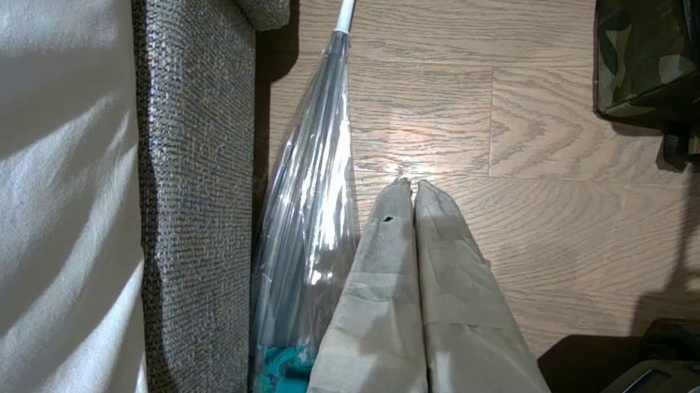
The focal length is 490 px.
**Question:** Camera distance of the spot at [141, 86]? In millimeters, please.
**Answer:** Around 274 millimeters.

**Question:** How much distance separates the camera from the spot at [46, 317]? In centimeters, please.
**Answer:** Around 18.5 centimeters.

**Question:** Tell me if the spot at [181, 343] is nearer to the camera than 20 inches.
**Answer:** Yep.

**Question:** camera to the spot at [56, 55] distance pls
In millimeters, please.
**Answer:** Around 192 millimeters.

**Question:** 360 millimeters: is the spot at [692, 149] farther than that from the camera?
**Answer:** Yep.

